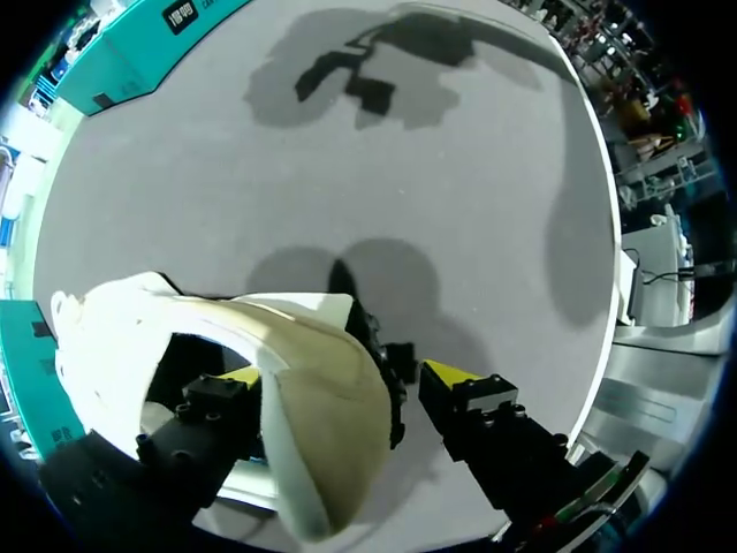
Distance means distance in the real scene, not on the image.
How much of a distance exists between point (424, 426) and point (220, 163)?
253mm

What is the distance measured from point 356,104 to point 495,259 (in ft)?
0.535

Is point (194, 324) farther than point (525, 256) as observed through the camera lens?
No

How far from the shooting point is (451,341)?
15.4 cm

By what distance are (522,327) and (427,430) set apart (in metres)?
0.106

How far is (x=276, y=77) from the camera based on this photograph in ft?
0.530

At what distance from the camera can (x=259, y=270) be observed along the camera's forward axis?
151 mm

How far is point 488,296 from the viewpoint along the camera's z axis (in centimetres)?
15.7

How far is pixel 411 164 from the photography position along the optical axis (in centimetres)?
16.0

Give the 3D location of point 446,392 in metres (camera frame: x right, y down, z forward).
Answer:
(0.029, 0.040, 0.074)

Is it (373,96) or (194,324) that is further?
(373,96)

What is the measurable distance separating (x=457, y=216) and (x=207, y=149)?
207mm

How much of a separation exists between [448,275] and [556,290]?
0.368 ft

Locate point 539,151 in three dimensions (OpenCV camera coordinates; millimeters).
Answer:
(178, -124, 170)

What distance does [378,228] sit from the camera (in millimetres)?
156

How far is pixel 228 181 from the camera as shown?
0.504 ft

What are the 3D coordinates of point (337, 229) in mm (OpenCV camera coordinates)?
(-15, -30, 155)

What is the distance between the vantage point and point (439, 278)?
156 mm

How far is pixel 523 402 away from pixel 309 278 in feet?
0.666

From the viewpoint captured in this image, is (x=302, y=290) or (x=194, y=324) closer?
(x=194, y=324)

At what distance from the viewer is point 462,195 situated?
16.1cm
